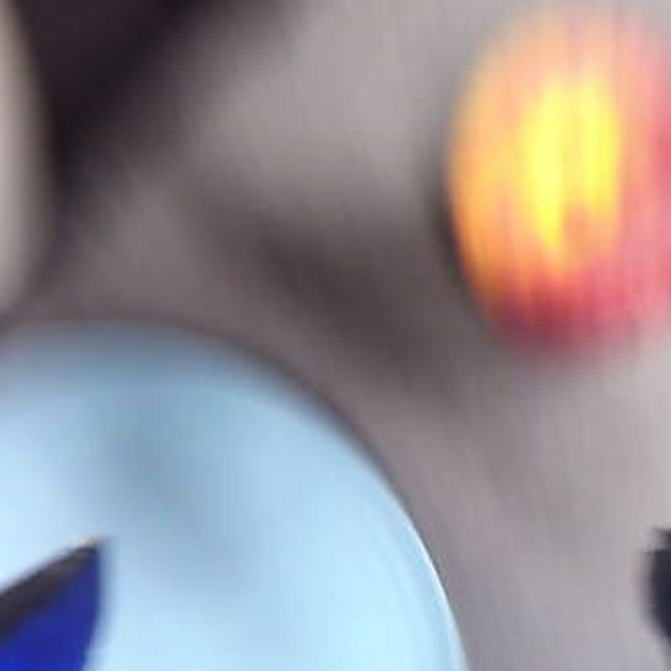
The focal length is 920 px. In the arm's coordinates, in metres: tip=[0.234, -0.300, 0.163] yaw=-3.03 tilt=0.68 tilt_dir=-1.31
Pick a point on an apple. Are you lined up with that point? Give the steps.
Apple: at (582, 172)
Spot straight below the gripper: (446, 624)
Gap right in the image: about 0.042 m
Gap up in the image: about 0.105 m
Image right, in the arm's axes = (cos(yaw), sin(yaw)) = (cos(-3.03), sin(-3.03)) = (-0.994, -0.111)
Image up, in the arm's axes = (-sin(yaw), cos(yaw)) = (0.111, -0.994)
Move = gap right * image right + gap up * image up = 0.042 * (-0.994, -0.111) + 0.105 * (0.111, -0.994) = (-0.030, -0.109) m
Target = tip + move = (0.234, -0.300) + (-0.030, -0.109) = (0.204, -0.409) m
Length of the move = sqrt((-0.030)^2 + (-0.109)^2) = 0.113 m
Lined up (within 0.02 m)? 0.113 >= 0.02, so no
